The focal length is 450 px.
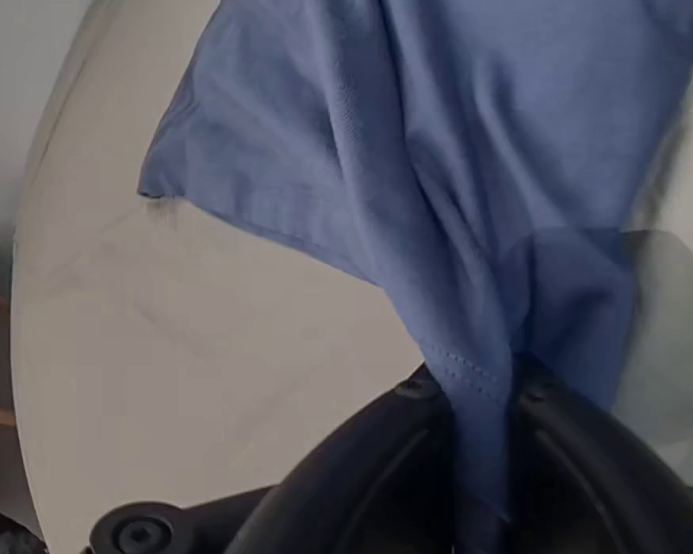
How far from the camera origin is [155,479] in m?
0.299

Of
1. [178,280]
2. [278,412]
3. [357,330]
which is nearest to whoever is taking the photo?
[357,330]

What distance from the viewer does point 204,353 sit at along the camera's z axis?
0.837ft

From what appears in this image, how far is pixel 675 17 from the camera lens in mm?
96

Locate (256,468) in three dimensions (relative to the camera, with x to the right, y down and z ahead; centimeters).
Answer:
(-4.9, 9.5, 21.7)

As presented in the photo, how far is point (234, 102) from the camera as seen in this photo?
0.244 meters

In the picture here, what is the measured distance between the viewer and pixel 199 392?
0.257m

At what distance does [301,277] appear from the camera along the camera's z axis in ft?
0.668

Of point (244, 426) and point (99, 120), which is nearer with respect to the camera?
point (244, 426)

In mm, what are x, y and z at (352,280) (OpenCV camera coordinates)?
(2, 1, 183)

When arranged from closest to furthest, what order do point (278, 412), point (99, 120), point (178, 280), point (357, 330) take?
point (357, 330), point (278, 412), point (178, 280), point (99, 120)

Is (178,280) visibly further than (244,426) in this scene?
Yes

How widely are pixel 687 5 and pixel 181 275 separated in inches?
11.72

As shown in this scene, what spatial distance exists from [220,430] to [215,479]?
3.2 cm

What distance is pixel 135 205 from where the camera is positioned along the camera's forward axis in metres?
0.365

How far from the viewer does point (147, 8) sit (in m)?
0.523

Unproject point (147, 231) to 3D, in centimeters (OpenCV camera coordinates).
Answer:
(-15.6, -2.7, 33.6)

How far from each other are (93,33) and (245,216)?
0.901 meters

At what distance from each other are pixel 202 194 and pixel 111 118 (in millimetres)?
339

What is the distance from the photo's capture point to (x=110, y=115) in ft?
1.642

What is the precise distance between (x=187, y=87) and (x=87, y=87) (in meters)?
0.527

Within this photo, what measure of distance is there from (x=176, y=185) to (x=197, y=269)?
6.5 cm
